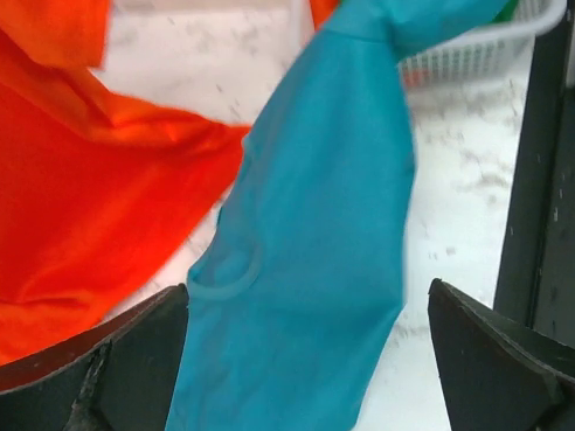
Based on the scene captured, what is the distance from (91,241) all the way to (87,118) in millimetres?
198

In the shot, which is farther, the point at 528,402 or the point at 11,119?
the point at 11,119

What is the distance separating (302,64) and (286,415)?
28.5 centimetres

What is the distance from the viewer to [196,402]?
0.42 meters

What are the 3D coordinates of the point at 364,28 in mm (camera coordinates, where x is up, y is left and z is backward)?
(109, -45, -269)

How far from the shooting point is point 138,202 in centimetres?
58.7

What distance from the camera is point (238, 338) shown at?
42.3 cm

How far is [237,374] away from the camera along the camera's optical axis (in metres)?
0.42

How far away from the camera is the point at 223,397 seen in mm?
412

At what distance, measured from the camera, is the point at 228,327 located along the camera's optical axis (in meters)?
0.43

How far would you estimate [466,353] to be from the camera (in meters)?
0.11

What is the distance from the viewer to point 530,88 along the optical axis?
49.8cm

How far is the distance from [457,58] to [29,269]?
0.55 meters

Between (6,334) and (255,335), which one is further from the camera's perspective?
(6,334)

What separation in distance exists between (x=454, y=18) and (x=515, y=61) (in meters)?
0.31

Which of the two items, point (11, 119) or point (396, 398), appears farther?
point (11, 119)

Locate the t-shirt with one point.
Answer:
(305, 259)

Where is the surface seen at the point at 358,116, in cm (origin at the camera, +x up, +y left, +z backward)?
(6.4, -4.6, -29.6)
